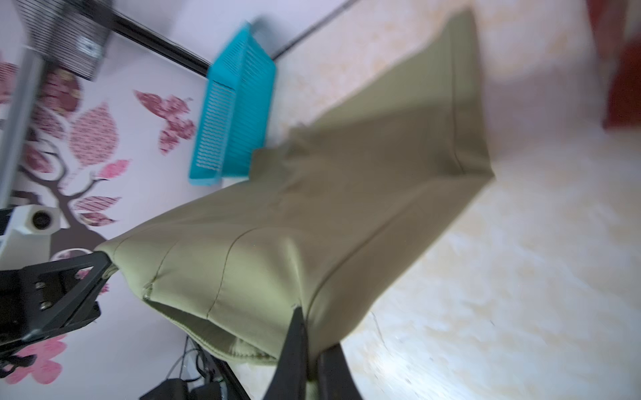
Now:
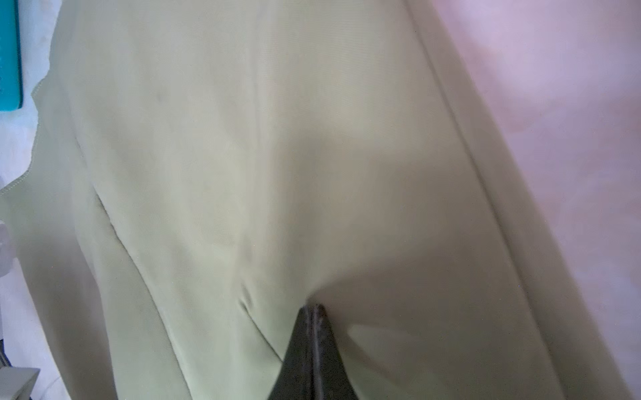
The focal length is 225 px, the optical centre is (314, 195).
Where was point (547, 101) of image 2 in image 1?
[526, 208]
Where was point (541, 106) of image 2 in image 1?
[524, 209]
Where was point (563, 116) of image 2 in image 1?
[532, 213]
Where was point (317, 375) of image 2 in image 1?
on the gripper
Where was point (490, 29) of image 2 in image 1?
[505, 182]
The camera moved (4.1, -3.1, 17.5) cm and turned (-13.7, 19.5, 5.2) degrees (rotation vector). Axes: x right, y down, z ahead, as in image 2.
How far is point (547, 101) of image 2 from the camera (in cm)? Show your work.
In image 1: (526, 208)
Lens distortion: small, but non-square pixels can throw off triangulation
Depth by eye ≈ 6.3 cm
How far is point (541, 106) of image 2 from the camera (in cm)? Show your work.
In image 1: (524, 209)
Lens distortion: small, but non-square pixels can throw off triangulation
Depth by eye ≈ 6.3 cm
